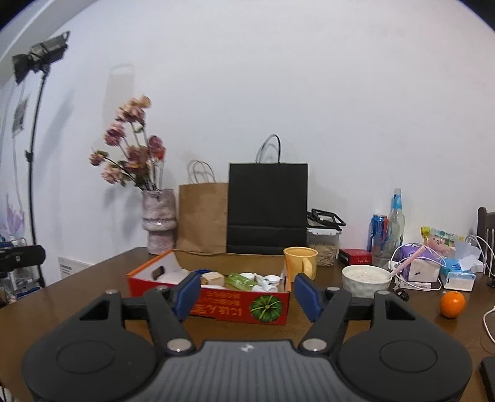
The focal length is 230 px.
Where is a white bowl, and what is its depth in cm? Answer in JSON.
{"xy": [365, 288], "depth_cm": 41.5}
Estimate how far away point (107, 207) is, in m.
0.967
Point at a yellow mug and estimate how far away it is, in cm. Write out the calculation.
Position in the image: (299, 258)
Edges: (285, 265), (316, 261)
Span in the image = √((316 - 285)² + (265 - 261)²) = 31 px
Physical span ≈ 8.2 cm
Depth = focal length × physical span / span in the image = 230 × 8.2 / 31 = 60.8 cm
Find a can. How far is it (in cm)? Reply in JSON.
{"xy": [379, 222], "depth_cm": 70.5}
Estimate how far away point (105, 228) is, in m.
0.990
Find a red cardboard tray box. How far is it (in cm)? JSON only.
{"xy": [225, 305], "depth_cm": 40.0}
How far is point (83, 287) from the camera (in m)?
0.485
